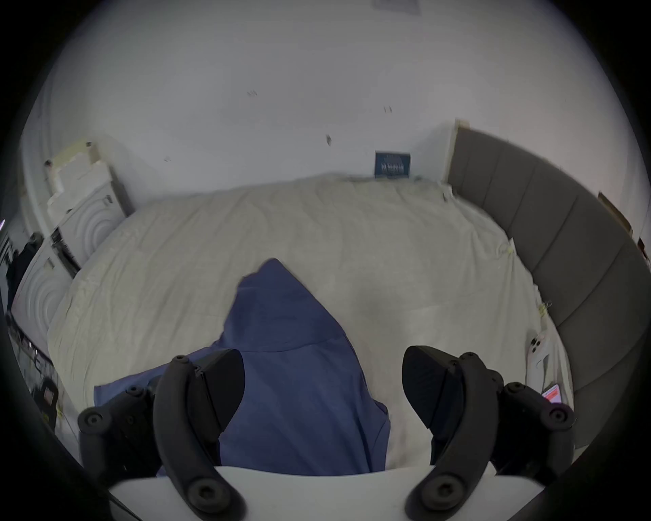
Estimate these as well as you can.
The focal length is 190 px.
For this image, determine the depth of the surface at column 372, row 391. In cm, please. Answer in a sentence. From the viewpoint of this photo, the surface at column 372, row 391 is 23.3 centimetres away.
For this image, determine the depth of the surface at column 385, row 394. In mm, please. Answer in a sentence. Measured from the camera, the surface at column 385, row 394 is 228 millimetres away.
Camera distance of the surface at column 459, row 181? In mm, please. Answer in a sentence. In this image, the depth of the surface at column 459, row 181 is roughly 633 millimetres.
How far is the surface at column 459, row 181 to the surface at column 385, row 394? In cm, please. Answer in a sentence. A straight line from the surface at column 459, row 181 to the surface at column 385, row 394 would be 80.9 centimetres long.
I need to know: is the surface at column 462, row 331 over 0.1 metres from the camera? yes
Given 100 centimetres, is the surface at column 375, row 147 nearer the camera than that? yes
